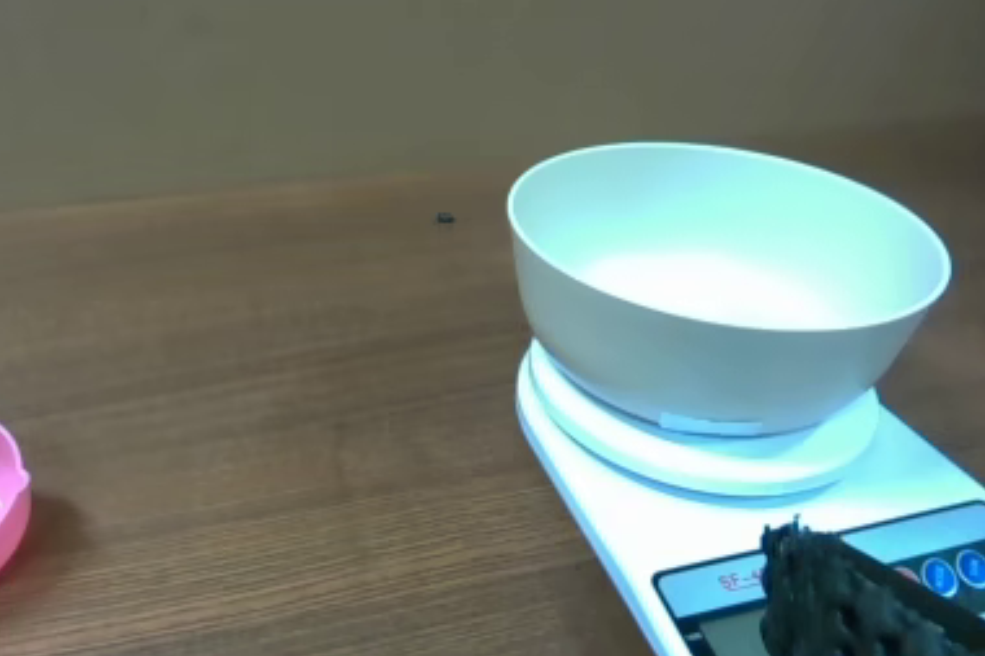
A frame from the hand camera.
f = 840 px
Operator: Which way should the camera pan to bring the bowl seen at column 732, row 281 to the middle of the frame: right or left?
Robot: right
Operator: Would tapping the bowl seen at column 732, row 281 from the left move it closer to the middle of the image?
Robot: no
